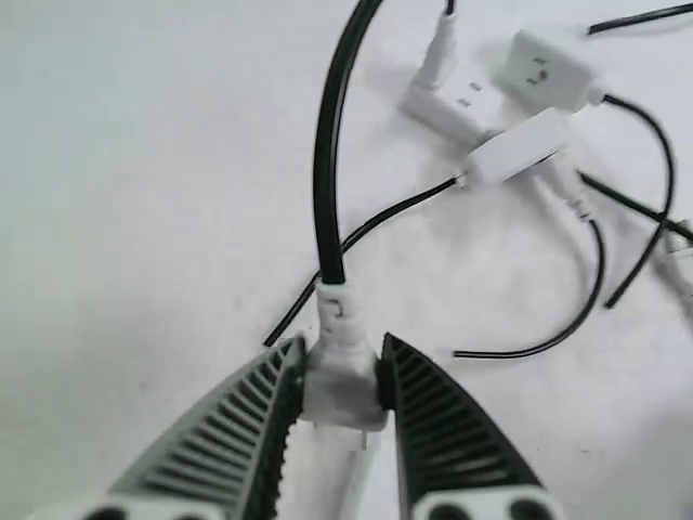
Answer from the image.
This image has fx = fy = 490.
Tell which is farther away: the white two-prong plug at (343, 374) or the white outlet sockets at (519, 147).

The farther one is the white outlet sockets.

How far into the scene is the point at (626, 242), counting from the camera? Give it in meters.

About 0.240 metres from the camera.

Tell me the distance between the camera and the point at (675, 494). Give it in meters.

Looks like 0.222 metres.

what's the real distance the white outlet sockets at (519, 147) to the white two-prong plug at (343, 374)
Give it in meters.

Straight line: 0.159 metres.

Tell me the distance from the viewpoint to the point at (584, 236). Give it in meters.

The depth is 0.239 metres.

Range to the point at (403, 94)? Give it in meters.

Around 0.246 metres.

